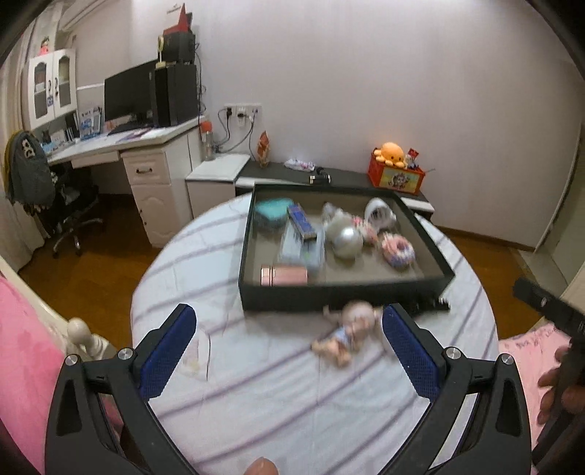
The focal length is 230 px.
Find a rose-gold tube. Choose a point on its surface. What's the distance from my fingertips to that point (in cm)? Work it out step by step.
Where the fingertips would meet: pixel (286, 299), depth ≈ 13.1 cm
Rose-gold tube: pixel (285, 276), depth ≈ 24.7 cm
Forward = object depth - fingertip depth = 24.7 - 13.1 = 11.6 cm
Right of the fingertips ≈ -0.2 cm
Down from the fingertips ≈ 0.4 cm
Distance = sqrt(forward^2 + right^2 + down^2) = sqrt(11.6^2 + (-0.2)^2 + 0.4^2) = 11.6 cm
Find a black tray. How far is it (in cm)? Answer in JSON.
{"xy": [340, 294], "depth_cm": 23.9}
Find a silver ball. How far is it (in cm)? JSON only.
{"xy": [347, 242], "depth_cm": 31.0}
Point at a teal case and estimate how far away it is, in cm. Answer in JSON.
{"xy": [272, 212], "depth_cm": 36.0}
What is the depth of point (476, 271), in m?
1.322
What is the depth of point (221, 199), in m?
1.247
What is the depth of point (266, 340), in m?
0.230
